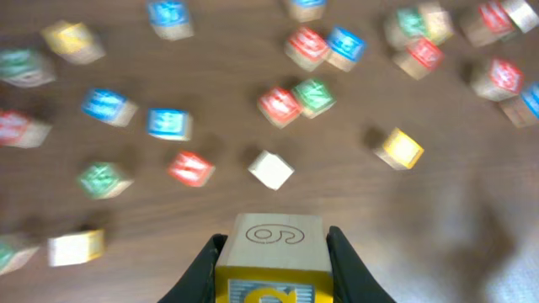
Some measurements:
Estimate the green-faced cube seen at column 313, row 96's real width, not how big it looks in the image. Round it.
4 centimeters
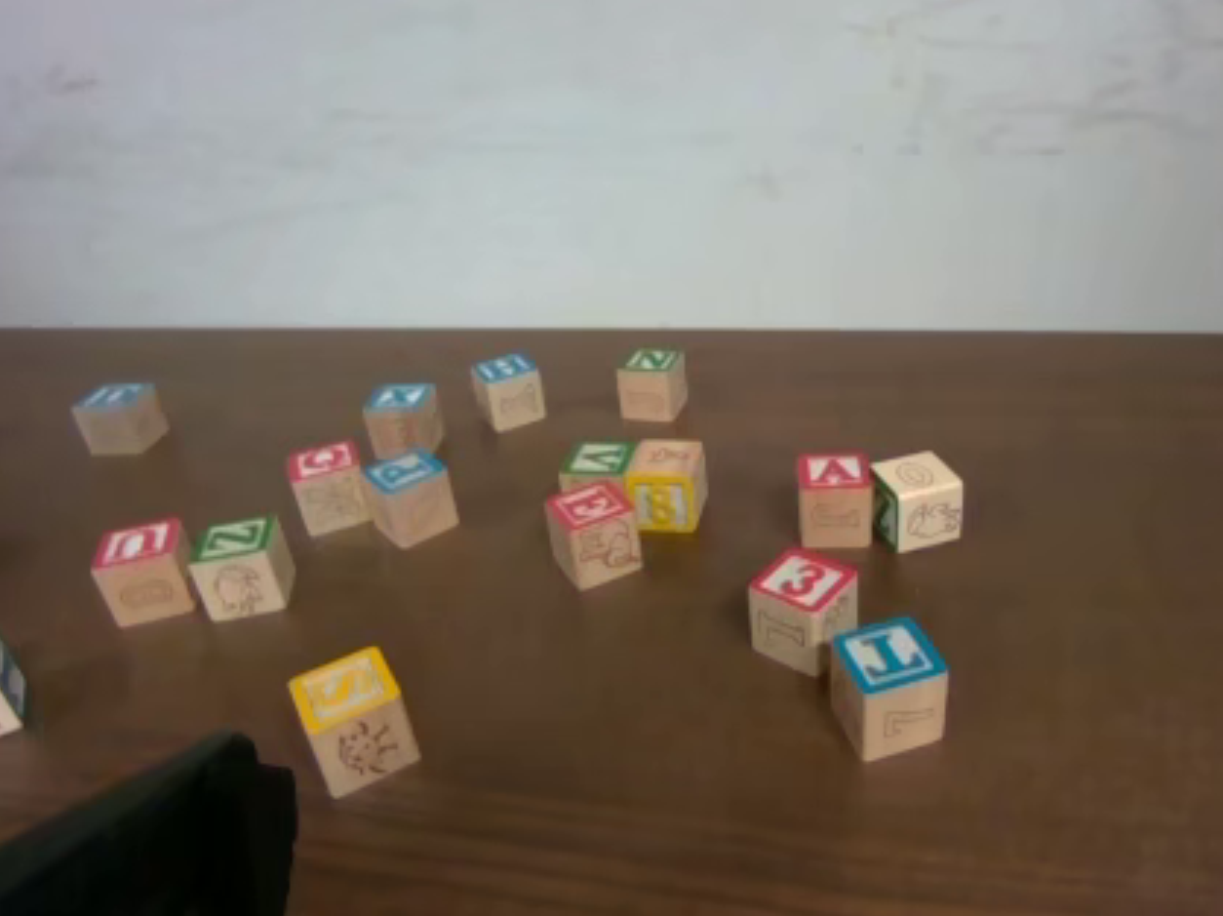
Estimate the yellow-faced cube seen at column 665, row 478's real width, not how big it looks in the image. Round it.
4 centimeters
